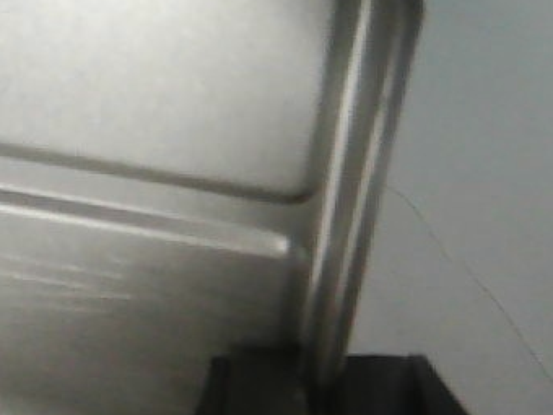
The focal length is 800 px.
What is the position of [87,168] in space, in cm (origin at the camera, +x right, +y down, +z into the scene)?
(-2.7, -0.6, 11.6)

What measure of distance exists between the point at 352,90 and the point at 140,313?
0.046 m

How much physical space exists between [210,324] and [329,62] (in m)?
0.043

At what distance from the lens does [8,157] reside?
116 millimetres

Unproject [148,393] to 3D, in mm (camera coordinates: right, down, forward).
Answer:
(-20, 29, 127)

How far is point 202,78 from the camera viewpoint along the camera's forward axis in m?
0.110

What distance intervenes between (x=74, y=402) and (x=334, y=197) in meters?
0.055

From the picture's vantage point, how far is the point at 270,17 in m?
0.106

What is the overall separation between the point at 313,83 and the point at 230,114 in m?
0.012

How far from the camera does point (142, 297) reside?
0.120 m

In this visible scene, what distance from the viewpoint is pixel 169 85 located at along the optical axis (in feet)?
0.364

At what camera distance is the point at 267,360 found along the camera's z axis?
109 mm

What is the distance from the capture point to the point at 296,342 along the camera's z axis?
116 mm

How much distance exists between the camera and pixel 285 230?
0.374 ft

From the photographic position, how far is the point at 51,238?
119mm

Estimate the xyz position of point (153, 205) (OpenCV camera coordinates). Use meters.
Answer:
(-0.018, 0.000, 0.116)

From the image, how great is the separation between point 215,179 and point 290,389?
0.033m

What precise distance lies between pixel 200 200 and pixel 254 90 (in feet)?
0.059
